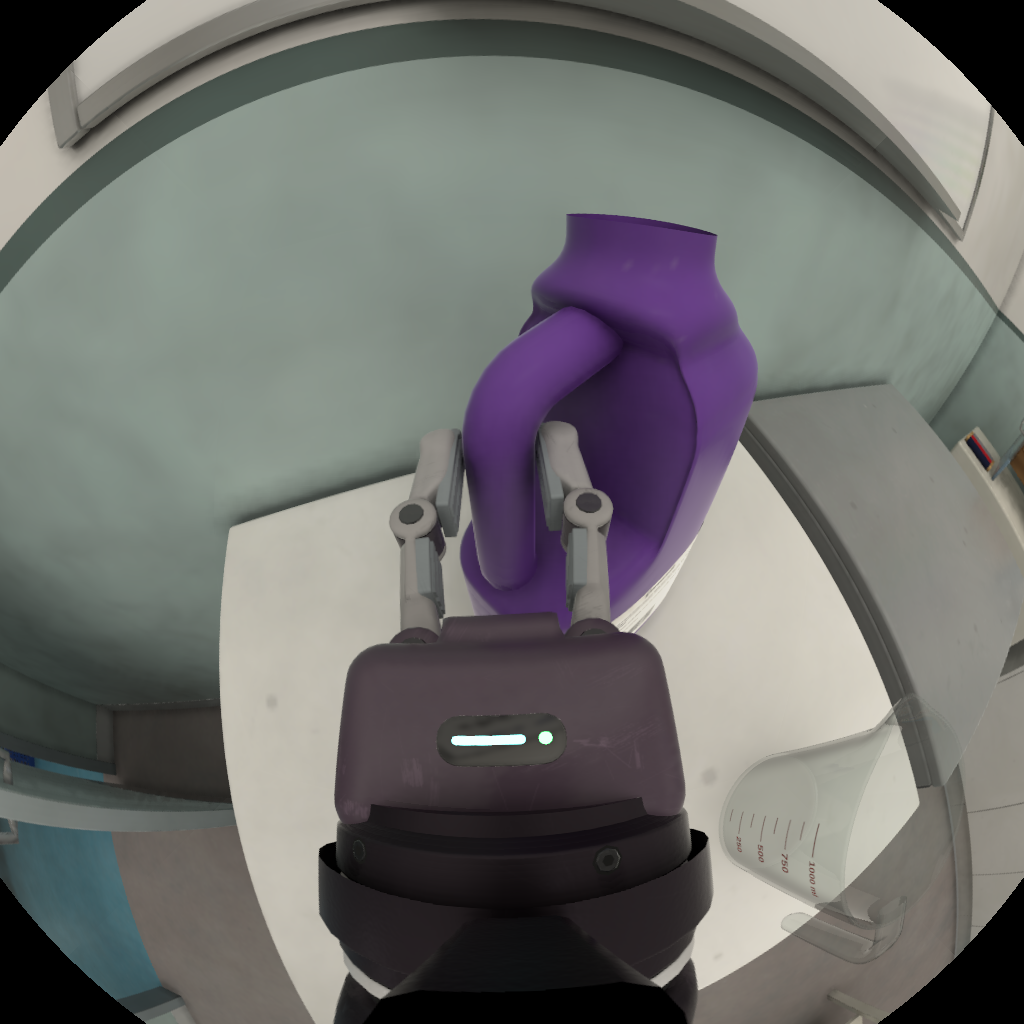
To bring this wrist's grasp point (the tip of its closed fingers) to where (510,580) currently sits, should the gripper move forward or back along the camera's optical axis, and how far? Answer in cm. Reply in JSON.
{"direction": "forward", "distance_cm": 3.4}

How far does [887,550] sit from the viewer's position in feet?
0.977

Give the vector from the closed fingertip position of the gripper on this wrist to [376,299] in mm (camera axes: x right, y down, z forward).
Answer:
(-94, -138, 113)

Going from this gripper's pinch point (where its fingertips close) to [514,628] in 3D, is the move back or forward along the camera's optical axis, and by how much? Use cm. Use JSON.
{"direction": "back", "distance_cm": 5.4}

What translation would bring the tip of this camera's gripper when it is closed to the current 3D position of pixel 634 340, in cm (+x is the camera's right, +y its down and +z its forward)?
(4.1, -3.7, -1.6)

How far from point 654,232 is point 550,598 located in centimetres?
13.8

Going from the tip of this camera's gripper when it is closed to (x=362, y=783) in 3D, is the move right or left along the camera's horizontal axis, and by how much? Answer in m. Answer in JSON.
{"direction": "left", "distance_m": 0.019}

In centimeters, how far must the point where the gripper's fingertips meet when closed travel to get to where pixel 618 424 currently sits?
4.6

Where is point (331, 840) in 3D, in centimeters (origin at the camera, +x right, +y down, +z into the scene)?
(-13.2, 24.1, 18.1)

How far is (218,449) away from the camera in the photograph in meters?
0.275

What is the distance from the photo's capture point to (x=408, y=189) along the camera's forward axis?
0.569ft

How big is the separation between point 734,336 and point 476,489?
0.113 m

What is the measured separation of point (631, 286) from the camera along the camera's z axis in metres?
0.091

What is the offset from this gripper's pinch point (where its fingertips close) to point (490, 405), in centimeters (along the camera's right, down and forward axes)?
(-0.2, -1.4, -1.9)

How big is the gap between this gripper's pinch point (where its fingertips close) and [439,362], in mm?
213

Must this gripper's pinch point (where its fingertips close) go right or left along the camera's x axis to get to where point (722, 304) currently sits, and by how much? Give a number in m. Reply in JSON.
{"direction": "right", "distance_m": 0.072}

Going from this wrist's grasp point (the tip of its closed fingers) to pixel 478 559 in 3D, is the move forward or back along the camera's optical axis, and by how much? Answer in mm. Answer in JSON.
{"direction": "forward", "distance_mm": 40}

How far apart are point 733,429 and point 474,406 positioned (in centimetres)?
10.2

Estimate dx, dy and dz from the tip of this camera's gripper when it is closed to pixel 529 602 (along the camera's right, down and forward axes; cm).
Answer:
(1.1, 5.3, 3.7)

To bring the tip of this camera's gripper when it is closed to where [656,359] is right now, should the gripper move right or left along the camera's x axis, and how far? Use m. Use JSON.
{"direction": "right", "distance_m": 0.048}
